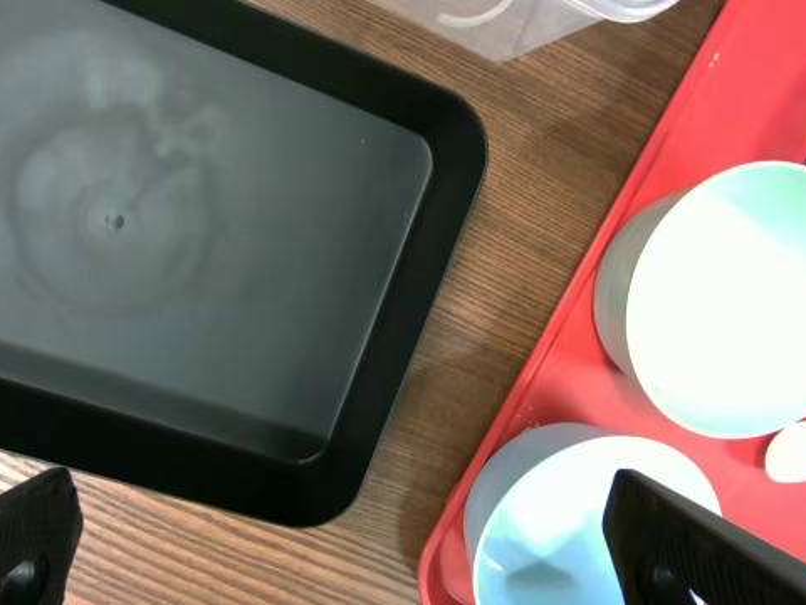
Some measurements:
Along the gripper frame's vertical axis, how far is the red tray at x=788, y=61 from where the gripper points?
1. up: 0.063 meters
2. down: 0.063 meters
1
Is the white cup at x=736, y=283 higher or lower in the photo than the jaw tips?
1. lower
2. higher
2
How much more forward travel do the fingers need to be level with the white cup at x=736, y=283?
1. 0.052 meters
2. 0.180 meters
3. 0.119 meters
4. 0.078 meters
2
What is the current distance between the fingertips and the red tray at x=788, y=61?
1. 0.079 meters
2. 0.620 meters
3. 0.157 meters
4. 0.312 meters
4
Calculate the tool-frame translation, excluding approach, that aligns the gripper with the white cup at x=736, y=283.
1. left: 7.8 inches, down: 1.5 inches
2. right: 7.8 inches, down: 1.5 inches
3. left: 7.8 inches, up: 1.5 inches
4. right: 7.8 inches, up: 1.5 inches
2
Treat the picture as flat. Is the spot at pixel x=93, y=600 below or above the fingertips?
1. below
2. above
1
